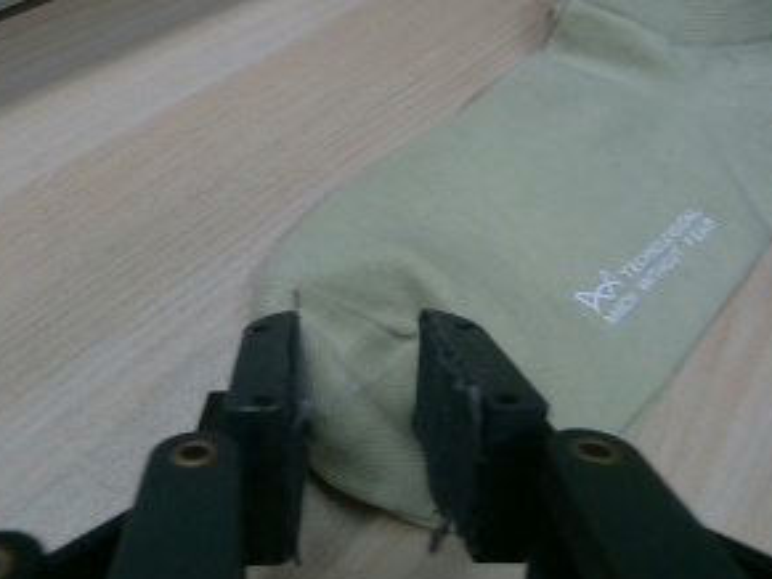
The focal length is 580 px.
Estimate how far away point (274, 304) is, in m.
0.109
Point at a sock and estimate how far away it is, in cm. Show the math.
Location: (569, 219)
Edges: (457, 118), (666, 376)
Apparent size = sqrt((666 - 457)^2 + (376 - 118)^2) = 332 px
Real size ≈ 8.1 cm
Depth = focal length * real size / apparent size = 580 * 8.1 / 332 = 14.2 cm
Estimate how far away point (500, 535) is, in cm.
7.0
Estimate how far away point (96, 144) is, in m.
0.141
